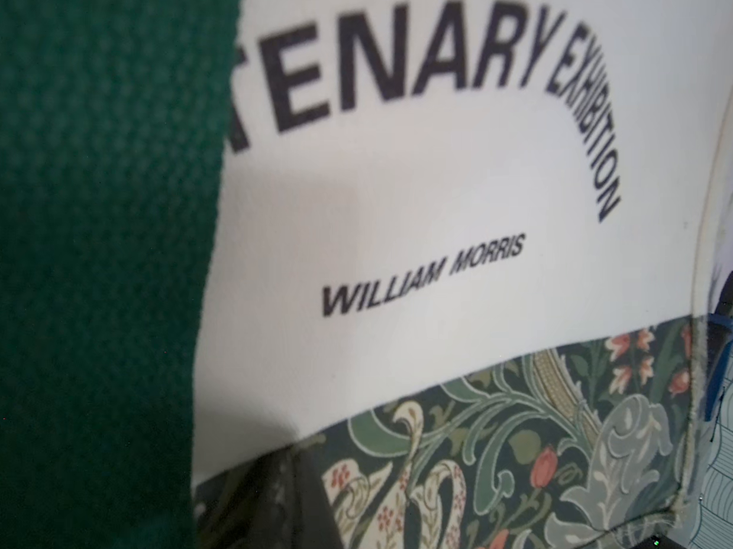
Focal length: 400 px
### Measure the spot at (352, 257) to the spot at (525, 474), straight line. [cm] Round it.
Approximately 12 cm.

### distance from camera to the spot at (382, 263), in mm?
It's about 87 mm away.

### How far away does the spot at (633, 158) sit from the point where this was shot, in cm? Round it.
About 14 cm from the camera.

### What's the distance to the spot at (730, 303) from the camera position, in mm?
416 mm from the camera.

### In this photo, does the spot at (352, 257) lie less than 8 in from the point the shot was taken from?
yes

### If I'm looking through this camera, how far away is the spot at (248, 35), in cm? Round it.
About 5 cm from the camera.

